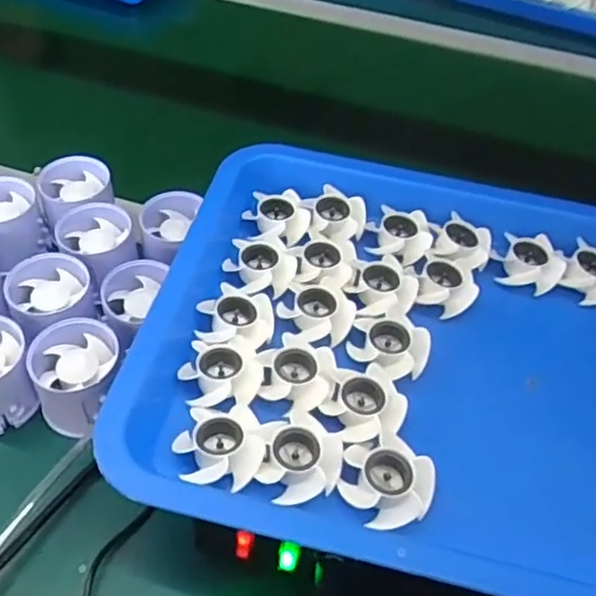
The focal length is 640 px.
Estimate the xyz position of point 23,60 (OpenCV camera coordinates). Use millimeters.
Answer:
(-466, -403, 1066)

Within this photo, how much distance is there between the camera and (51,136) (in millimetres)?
1131

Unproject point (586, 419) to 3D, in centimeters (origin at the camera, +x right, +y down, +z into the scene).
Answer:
(16.2, 6.8, 36.9)

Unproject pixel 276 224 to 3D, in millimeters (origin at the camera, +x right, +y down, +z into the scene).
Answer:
(-14, -47, 410)

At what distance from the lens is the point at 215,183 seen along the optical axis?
0.41 metres

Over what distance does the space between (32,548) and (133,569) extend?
0.06 meters

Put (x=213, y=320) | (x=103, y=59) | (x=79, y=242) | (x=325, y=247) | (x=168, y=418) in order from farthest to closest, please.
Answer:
(x=103, y=59) > (x=79, y=242) > (x=325, y=247) > (x=213, y=320) > (x=168, y=418)

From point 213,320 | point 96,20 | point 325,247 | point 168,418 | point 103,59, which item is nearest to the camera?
point 168,418

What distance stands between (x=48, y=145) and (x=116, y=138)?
0.400 feet

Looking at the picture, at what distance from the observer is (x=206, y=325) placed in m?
0.36

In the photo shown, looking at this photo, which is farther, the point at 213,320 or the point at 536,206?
the point at 536,206

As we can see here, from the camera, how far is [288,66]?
1034 mm

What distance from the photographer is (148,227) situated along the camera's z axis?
1.514ft

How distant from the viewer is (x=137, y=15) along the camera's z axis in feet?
2.62

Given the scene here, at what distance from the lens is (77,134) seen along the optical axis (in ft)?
3.73

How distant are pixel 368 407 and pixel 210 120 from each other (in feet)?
2.93

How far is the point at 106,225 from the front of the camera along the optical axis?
0.46 meters

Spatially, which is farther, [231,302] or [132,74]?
[132,74]

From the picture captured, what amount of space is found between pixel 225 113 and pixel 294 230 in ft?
2.49

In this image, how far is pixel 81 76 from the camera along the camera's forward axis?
1.09 metres

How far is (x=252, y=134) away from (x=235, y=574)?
0.88 m

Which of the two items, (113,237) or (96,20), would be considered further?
(96,20)

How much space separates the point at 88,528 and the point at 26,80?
946 millimetres
